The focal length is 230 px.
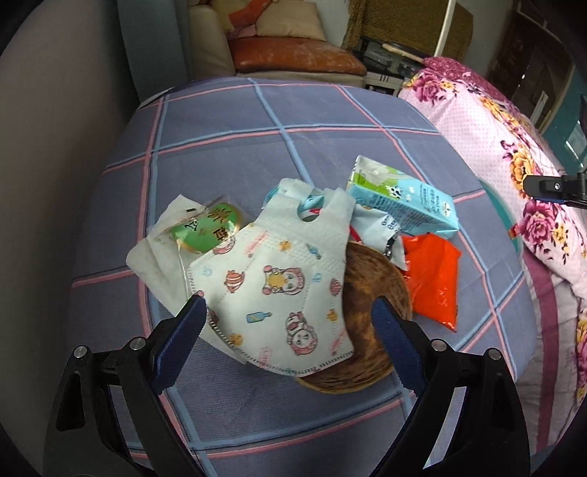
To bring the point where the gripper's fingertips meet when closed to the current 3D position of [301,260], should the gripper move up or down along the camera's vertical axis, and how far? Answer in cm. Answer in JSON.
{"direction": "up", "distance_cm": 2.1}

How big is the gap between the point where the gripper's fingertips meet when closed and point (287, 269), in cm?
1.7

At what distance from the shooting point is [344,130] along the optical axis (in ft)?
0.94

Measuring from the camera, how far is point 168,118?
0.28 m

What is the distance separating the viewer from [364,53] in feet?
4.00

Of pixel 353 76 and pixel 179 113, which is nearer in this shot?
pixel 179 113

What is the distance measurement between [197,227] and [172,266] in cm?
4.4

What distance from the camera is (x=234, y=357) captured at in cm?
13.9

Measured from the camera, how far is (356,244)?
0.15 metres

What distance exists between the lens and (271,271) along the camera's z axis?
0.14 metres

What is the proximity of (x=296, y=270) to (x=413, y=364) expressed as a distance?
88mm

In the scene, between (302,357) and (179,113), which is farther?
(179,113)

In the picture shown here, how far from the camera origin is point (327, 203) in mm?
162

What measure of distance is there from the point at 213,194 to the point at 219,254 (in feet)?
0.31

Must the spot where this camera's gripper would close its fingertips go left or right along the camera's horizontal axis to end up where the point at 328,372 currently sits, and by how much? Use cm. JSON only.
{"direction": "right", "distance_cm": 2.8}

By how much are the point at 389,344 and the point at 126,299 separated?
0.632 ft

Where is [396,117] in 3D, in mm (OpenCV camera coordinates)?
(204, -227, 343)

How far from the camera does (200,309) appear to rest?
101 mm

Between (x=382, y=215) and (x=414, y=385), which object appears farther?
(x=382, y=215)

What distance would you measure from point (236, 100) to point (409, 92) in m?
0.67

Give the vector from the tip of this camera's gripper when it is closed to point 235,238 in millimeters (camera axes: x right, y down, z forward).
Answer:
(-33, -35, 13)

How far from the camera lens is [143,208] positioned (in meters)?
0.20

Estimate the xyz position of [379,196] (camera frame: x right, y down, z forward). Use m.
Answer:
(0.081, -0.037, 0.183)

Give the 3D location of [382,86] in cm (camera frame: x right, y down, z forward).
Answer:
(63.4, -100.7, 114.6)

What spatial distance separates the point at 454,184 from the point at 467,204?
39 millimetres

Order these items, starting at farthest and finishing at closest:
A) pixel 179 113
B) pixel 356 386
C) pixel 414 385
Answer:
pixel 179 113
pixel 356 386
pixel 414 385

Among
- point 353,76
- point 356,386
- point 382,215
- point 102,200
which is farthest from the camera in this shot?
point 353,76
